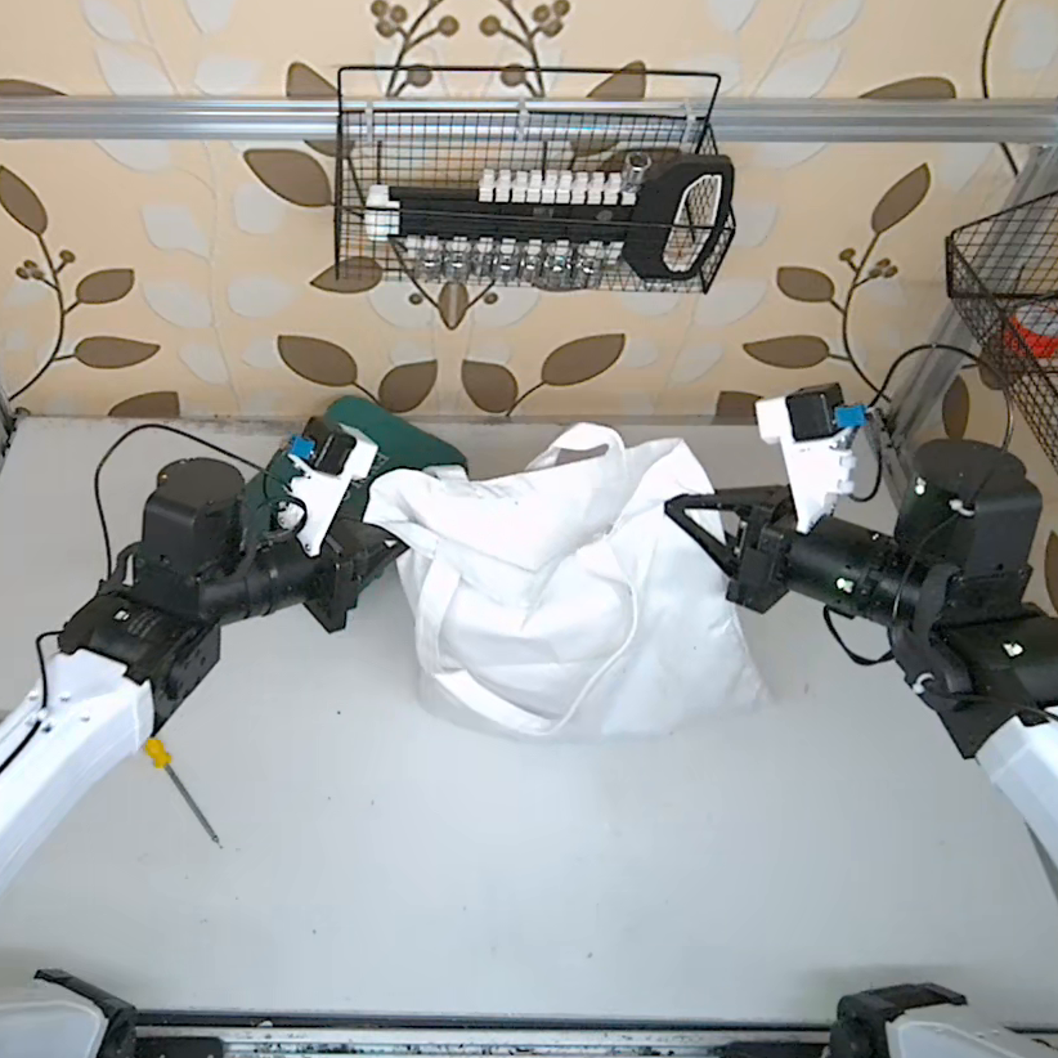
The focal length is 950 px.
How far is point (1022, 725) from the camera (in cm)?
49.4
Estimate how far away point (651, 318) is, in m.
1.13
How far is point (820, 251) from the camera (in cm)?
107.1
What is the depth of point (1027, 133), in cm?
93.7
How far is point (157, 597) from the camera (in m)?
0.62
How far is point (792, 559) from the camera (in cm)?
62.5
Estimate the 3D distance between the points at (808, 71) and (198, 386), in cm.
76.5
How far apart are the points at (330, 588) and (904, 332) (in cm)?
87.9
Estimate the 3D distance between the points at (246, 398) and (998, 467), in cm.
89.4
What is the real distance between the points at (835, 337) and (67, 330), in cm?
94.4
